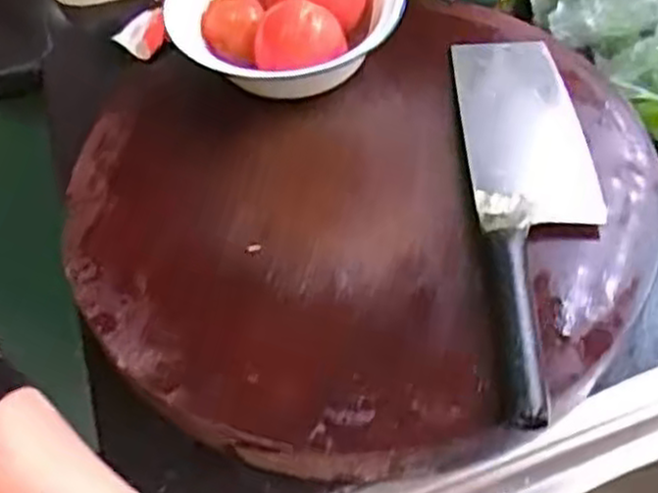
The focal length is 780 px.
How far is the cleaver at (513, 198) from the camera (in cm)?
46.4
